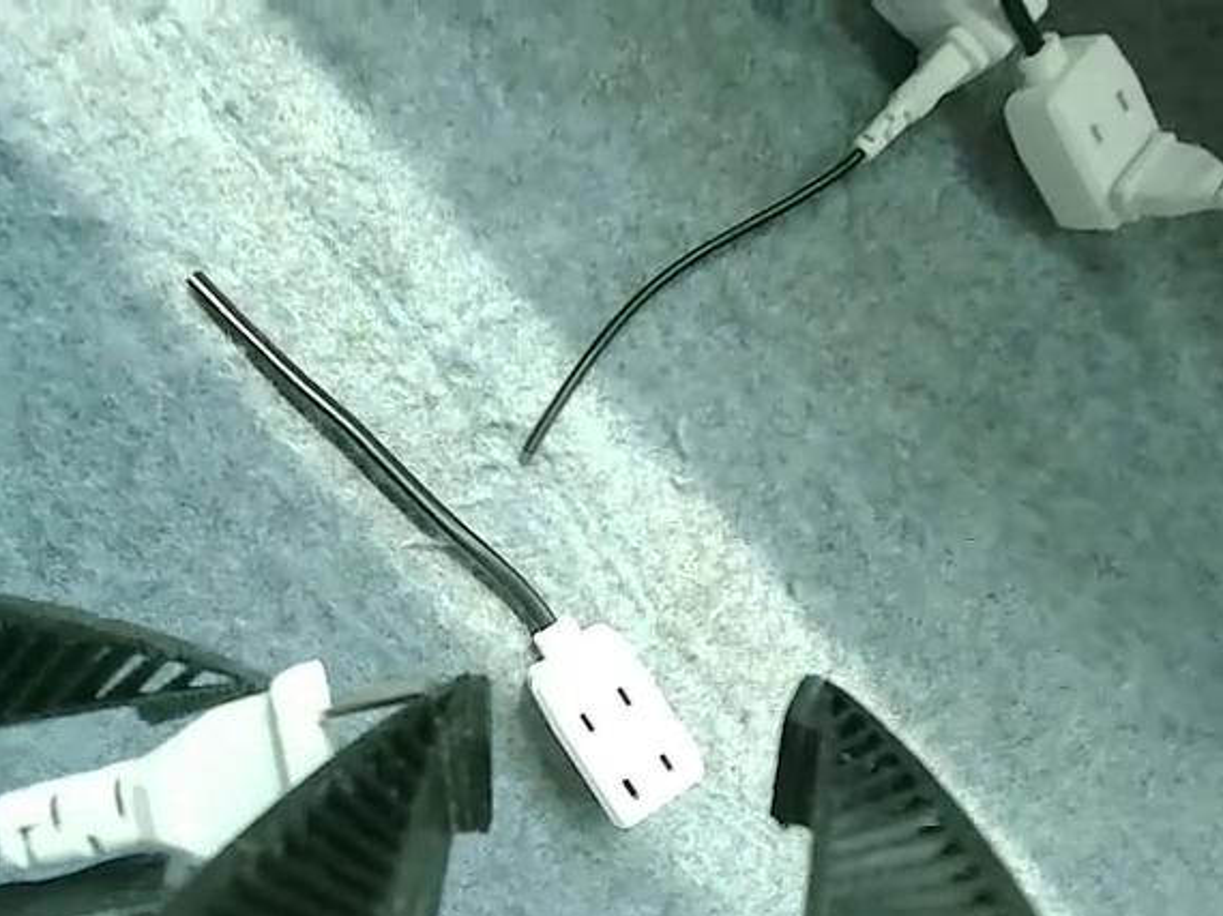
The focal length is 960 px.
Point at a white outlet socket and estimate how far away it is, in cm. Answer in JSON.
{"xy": [612, 734], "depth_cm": 25.3}
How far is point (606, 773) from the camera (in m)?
0.252
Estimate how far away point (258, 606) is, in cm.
25.4
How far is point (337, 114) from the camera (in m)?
0.248
